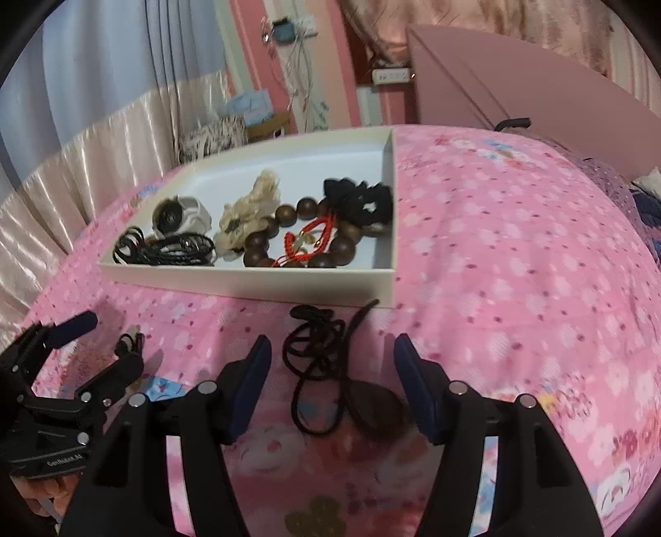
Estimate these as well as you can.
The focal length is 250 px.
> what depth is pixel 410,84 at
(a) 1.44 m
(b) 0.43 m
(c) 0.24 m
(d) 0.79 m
d
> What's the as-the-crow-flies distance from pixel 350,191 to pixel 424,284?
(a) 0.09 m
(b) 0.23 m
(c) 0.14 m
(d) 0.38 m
a
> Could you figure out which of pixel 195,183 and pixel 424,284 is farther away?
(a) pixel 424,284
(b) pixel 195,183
b
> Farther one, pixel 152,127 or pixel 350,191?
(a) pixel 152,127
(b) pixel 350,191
a
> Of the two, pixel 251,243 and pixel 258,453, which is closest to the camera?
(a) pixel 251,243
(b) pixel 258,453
b
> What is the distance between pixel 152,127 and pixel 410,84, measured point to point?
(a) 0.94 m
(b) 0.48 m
a
